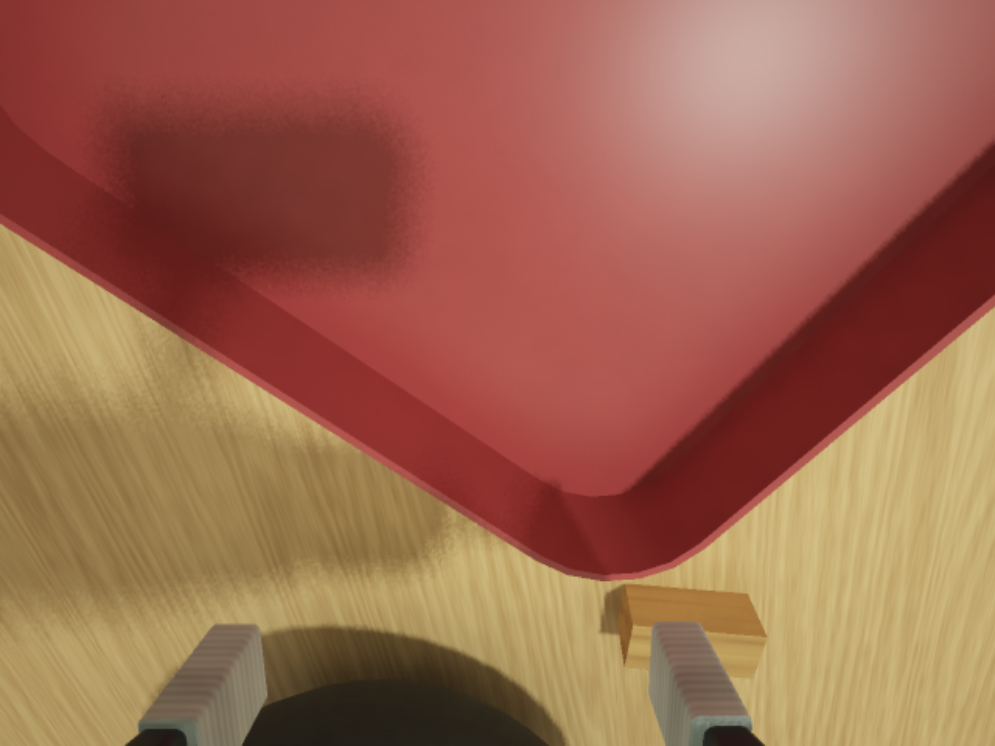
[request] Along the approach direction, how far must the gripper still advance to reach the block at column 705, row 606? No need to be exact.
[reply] 7 centimeters
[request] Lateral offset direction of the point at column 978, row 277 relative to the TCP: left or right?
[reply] right
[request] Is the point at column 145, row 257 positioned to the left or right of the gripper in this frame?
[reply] left
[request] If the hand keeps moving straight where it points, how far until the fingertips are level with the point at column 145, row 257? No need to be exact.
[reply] 5 centimeters
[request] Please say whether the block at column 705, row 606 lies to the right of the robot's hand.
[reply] yes
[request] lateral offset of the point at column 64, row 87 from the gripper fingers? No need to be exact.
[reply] 10 centimeters left
